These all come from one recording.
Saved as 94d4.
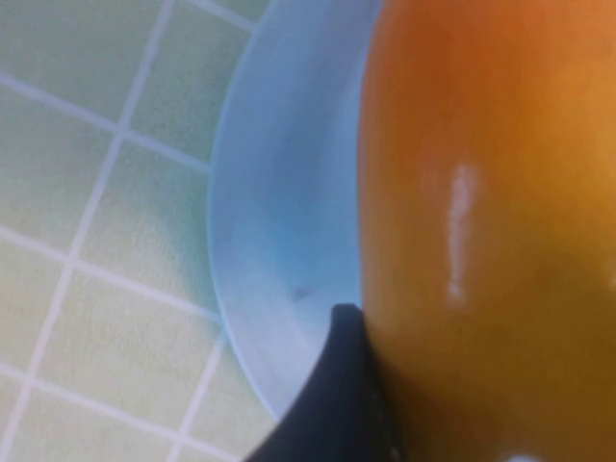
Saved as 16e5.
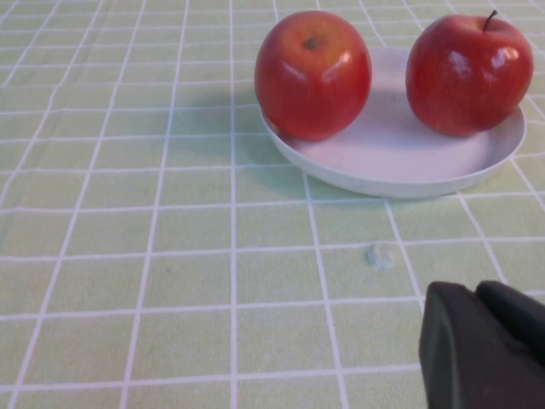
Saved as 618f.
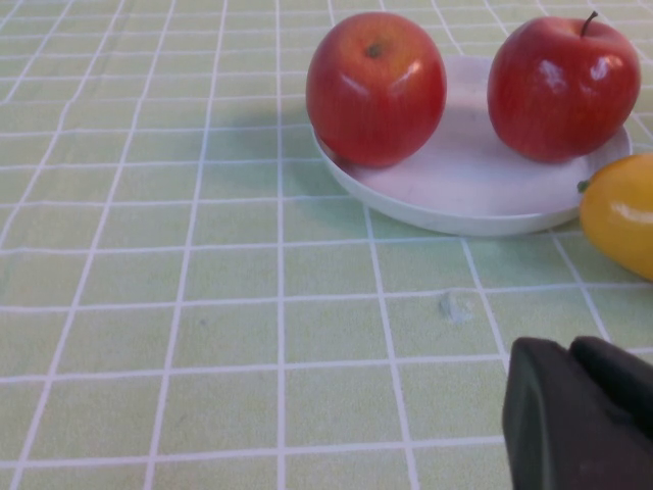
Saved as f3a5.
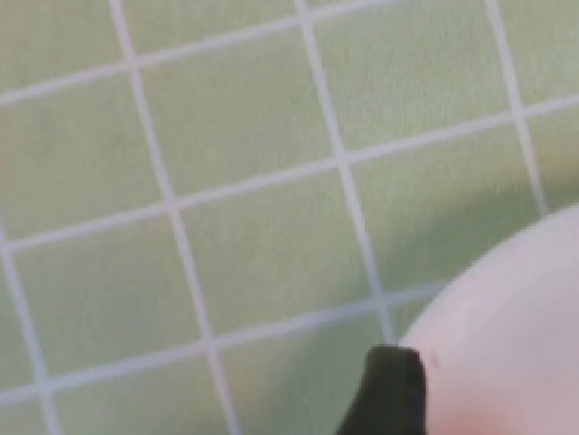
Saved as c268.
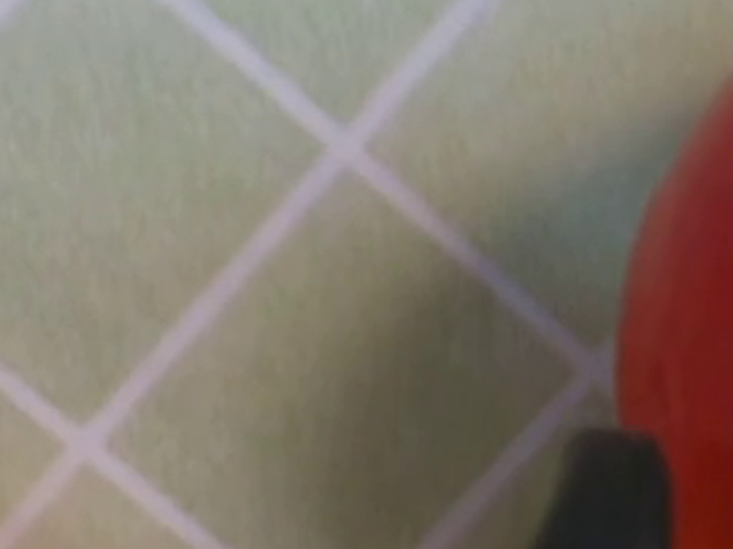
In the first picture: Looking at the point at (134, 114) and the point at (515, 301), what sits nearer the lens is the point at (515, 301).
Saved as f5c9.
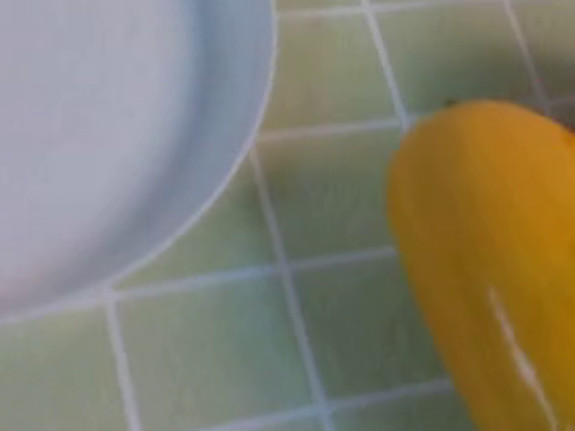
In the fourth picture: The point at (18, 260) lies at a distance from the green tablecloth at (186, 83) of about 6.8 cm.
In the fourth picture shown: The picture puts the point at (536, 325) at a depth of 23.0 cm.
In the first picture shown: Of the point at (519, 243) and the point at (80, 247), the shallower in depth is the point at (519, 243).
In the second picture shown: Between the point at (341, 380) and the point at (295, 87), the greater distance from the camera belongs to the point at (295, 87).
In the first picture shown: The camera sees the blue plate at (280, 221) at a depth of 17.8 cm.
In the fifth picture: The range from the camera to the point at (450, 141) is 19.3 cm.
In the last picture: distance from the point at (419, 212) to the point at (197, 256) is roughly 6.8 cm
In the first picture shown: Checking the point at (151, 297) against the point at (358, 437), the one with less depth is the point at (358, 437).
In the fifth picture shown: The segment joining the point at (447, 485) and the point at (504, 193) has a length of 3.7 cm.
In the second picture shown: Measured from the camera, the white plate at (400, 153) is 35.8 cm away.
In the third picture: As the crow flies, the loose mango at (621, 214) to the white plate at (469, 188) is 9.0 cm.
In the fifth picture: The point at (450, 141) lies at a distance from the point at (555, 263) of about 1.9 cm.
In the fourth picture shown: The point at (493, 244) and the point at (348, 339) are 4.7 cm apart.
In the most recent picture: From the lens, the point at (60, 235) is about 34.2 cm away.
